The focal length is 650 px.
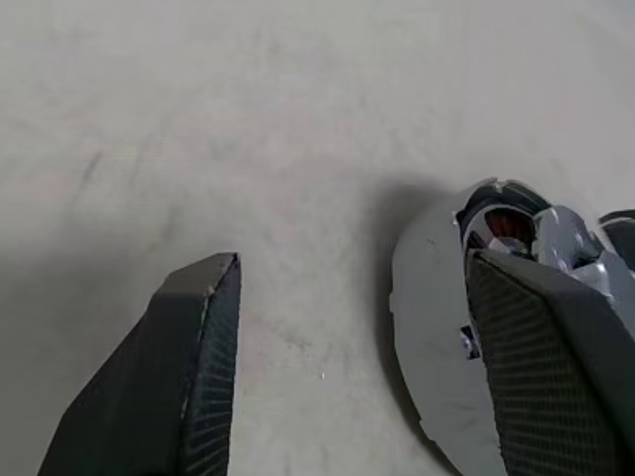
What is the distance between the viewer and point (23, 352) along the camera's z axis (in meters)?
0.117

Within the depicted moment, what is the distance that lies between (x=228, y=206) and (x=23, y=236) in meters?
0.053

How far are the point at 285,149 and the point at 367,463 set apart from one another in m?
0.088

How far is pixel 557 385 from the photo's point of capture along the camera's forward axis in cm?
7.4

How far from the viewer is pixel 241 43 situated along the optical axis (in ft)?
0.634

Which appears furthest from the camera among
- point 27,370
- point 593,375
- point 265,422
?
point 265,422

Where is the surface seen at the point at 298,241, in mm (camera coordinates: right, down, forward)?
(-5, 1, 175)

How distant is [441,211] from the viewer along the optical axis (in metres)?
0.183

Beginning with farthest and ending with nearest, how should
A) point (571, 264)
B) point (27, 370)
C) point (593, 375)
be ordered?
point (571, 264), point (27, 370), point (593, 375)

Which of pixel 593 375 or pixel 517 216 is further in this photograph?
pixel 517 216

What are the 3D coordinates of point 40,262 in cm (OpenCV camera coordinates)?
(-5.6, 0.5, 12.7)

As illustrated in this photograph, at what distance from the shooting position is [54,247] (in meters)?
0.130

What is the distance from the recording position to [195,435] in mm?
67

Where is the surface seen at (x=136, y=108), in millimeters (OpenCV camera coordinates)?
(-45, -32, 158)

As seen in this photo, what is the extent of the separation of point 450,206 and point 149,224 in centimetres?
8.4

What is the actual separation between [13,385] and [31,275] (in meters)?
0.022

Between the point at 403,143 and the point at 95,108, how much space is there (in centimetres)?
11.3

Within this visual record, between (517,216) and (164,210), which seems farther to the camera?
(517,216)

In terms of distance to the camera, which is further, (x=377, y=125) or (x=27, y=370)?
(x=377, y=125)

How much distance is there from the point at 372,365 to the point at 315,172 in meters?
0.058

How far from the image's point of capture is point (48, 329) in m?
0.122

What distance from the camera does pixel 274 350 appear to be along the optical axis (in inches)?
6.11

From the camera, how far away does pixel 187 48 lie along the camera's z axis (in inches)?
6.98
